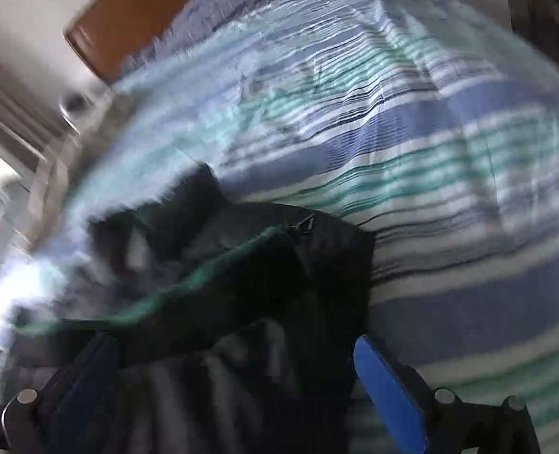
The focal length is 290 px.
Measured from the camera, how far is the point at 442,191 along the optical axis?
0.218 m

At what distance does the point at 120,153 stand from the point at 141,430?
0.644 m

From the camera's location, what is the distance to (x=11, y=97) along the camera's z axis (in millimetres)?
1419

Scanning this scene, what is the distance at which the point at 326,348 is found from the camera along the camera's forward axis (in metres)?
0.174

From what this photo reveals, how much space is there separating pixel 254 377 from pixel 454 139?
0.856ft

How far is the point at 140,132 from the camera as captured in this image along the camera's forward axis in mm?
652

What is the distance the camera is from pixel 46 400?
49 millimetres

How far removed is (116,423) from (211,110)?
51.9 cm

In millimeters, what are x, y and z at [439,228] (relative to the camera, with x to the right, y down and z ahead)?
(125, -1, 205)

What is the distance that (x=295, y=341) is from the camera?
0.582 ft

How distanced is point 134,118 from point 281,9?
596 millimetres

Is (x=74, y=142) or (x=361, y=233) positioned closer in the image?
(x=361, y=233)

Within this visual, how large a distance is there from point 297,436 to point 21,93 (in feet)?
9.042

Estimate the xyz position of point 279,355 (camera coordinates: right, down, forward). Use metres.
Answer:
(0.002, 0.080, 0.173)

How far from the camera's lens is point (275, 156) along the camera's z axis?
35.2 centimetres

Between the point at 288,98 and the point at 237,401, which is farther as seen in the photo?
the point at 288,98

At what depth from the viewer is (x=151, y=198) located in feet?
1.401

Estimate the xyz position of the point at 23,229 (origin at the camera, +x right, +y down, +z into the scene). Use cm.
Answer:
(-71.4, -0.7, 59.8)

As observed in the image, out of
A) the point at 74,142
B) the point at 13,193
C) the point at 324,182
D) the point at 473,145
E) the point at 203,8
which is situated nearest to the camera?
the point at 473,145

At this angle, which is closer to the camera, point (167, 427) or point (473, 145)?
point (167, 427)

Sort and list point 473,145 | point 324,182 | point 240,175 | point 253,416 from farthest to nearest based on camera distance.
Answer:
1. point 240,175
2. point 324,182
3. point 473,145
4. point 253,416

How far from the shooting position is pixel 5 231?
145.2cm

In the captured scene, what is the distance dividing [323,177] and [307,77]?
23.4cm
